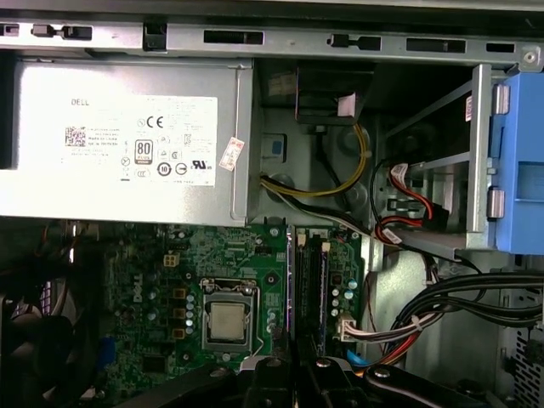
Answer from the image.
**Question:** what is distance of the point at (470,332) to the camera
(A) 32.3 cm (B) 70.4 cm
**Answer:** (A) 32.3 cm

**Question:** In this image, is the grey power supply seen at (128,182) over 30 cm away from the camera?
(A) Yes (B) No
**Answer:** (B) No

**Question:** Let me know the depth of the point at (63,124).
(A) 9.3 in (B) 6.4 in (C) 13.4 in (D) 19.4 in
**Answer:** (B) 6.4 in

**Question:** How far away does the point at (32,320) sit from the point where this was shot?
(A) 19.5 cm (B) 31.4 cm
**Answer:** (A) 19.5 cm

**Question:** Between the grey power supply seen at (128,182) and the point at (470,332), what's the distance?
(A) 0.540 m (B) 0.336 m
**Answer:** (B) 0.336 m

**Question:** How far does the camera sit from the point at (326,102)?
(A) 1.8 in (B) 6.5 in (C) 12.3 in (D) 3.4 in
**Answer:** (B) 6.5 in

